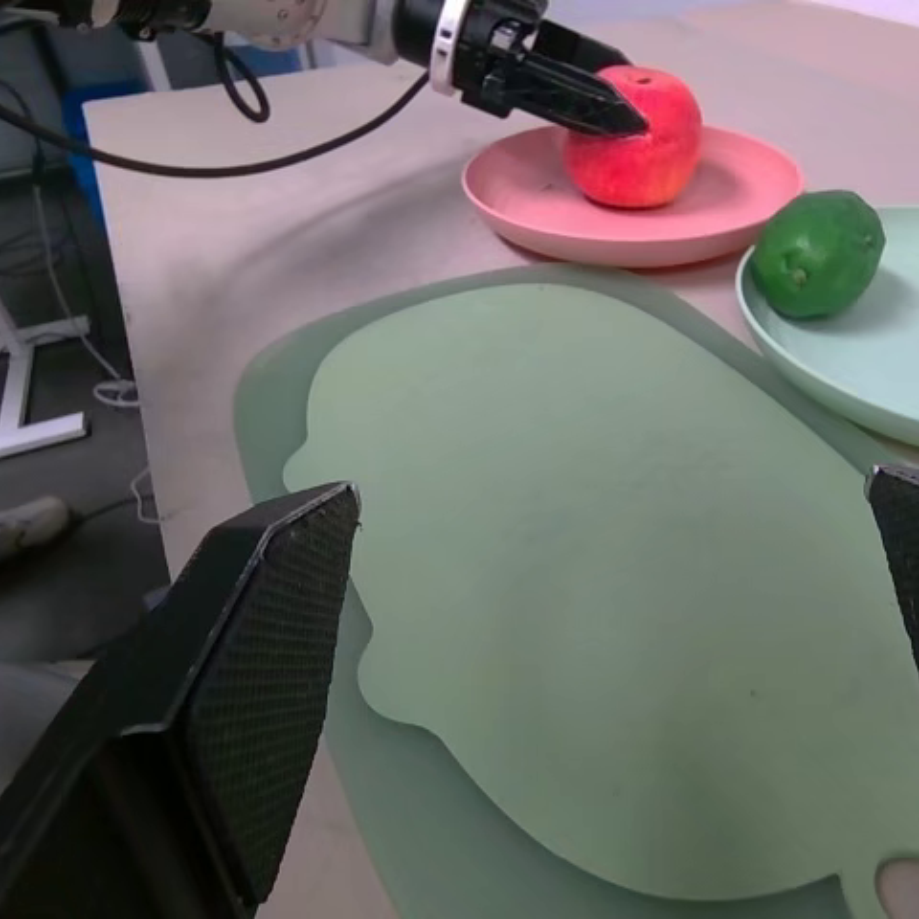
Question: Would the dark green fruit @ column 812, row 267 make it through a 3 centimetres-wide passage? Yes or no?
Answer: no

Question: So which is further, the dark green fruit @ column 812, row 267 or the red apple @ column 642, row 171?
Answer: the red apple

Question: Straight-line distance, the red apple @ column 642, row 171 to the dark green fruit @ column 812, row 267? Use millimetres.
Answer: 128 millimetres

